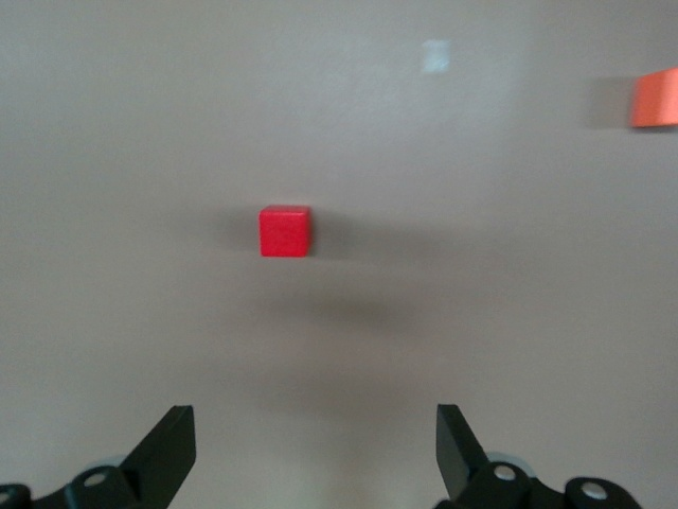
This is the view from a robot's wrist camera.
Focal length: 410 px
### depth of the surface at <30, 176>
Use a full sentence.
The distance from the camera to the surface at <30, 176> is 479 millimetres.

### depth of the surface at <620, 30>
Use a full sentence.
The distance from the camera to the surface at <620, 30> is 406 millimetres.

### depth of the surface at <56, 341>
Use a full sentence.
The distance from the camera to the surface at <56, 341> is 533 millimetres.

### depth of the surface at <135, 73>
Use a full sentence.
The distance from the camera to the surface at <135, 73> is 443 millimetres.

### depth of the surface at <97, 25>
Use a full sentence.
The distance from the camera to the surface at <97, 25> is 433 millimetres.

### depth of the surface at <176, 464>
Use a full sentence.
The distance from the camera to the surface at <176, 464> is 136 millimetres.

